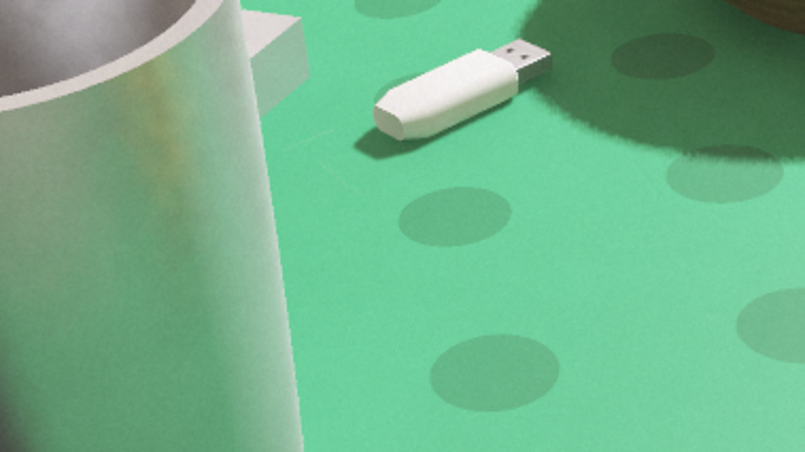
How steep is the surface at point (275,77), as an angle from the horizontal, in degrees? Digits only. 90
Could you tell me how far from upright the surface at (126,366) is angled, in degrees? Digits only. 2
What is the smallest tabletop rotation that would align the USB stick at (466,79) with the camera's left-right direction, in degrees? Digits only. 37
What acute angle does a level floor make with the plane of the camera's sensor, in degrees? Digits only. 59
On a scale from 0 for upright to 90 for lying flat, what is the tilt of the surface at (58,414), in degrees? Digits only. 2
